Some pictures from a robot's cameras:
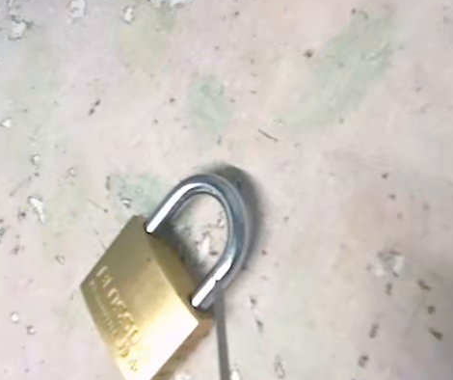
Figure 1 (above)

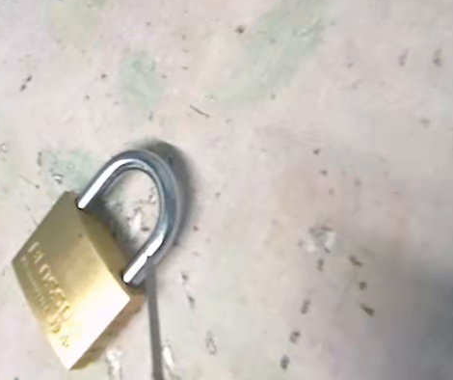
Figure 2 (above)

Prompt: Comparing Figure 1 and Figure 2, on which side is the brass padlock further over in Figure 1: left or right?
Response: right

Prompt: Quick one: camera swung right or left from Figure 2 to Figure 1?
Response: left

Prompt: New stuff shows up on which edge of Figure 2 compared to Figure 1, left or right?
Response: right

